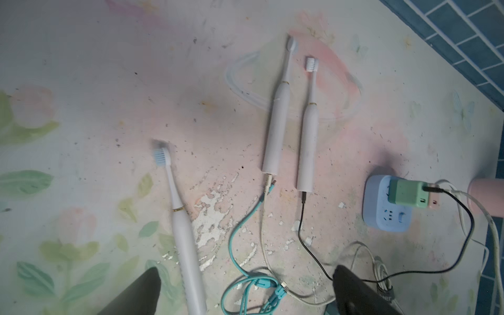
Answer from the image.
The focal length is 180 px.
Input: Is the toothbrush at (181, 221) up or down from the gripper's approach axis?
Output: Down.
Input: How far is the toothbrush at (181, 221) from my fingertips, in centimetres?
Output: About 15.2 centimeters.
